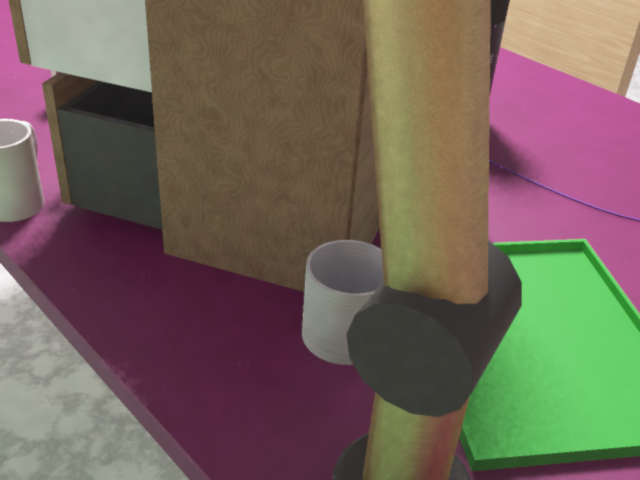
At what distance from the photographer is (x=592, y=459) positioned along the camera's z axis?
24.14 inches

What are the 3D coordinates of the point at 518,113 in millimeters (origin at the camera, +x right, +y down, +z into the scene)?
(296, -189, 1124)

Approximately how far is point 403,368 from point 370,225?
0.387 meters

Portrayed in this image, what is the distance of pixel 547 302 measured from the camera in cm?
76.8

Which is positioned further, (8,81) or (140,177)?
(8,81)

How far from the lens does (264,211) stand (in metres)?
0.723

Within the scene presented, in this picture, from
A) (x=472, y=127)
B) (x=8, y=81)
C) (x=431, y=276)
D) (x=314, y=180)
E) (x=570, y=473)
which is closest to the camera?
(x=472, y=127)

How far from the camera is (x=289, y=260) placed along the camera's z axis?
0.747 meters

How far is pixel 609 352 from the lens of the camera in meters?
0.714

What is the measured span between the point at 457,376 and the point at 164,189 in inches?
16.96

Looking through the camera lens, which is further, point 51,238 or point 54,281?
point 51,238

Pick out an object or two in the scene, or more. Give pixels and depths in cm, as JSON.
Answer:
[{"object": "tray", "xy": [559, 366], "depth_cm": 69.4}]

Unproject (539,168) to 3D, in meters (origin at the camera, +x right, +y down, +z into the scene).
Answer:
(0.290, -0.094, 0.995)

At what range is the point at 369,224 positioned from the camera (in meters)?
0.796

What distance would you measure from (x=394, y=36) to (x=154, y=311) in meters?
0.460

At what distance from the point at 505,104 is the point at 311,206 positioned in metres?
0.560

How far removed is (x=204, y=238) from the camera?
2.522 feet

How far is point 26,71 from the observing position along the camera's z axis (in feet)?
3.735
